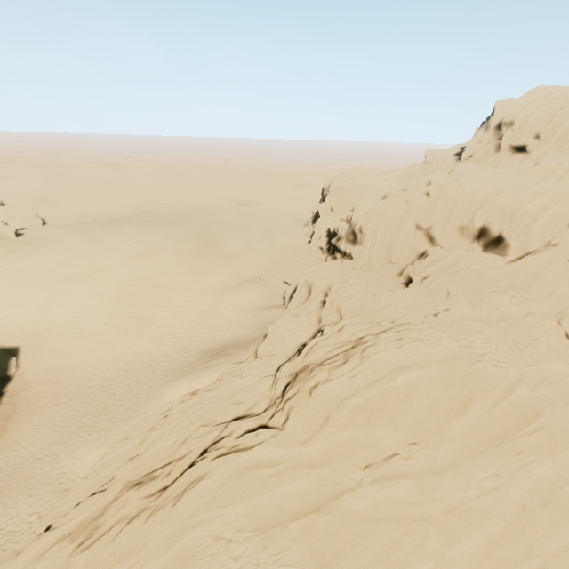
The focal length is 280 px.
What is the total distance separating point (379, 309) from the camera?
1977cm

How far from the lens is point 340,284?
23156 millimetres

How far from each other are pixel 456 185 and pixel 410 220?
448 cm

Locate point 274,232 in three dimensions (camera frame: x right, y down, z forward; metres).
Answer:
(-2.39, -12.13, 66.38)

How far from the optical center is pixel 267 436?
12734 mm

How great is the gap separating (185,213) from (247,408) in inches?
2712

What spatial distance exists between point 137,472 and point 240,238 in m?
46.7

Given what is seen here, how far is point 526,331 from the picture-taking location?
58.3 feet

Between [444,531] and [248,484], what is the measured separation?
306 inches

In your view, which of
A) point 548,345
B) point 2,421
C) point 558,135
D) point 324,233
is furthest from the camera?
point 324,233

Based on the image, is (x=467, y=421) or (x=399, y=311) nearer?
(x=467, y=421)

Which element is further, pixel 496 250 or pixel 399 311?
pixel 496 250

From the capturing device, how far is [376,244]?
2886cm

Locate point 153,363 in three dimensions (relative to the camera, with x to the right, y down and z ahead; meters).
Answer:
(-13.19, 7.92, 28.62)

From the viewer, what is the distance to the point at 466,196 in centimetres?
2325

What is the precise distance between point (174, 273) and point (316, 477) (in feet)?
114

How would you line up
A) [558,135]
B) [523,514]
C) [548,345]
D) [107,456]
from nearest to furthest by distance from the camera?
[523,514], [548,345], [107,456], [558,135]

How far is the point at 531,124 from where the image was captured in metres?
28.2

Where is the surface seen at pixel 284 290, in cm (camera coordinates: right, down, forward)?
(6, 84, 4128)

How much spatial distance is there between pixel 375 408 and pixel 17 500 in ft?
77.4

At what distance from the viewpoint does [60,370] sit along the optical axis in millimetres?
26406

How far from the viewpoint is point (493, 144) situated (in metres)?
30.8

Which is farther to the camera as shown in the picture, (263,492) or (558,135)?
(558,135)
